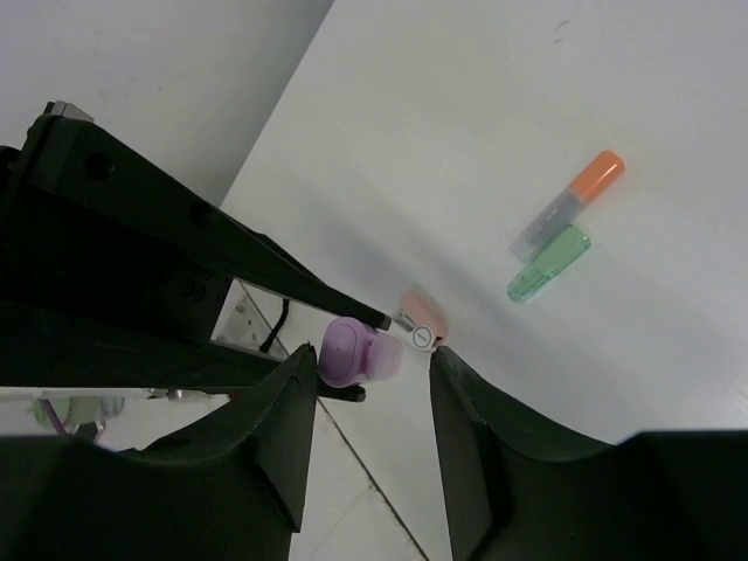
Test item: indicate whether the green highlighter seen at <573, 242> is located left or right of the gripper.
Right
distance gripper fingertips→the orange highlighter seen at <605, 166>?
325 millimeters
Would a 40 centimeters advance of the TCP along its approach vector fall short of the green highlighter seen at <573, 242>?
No
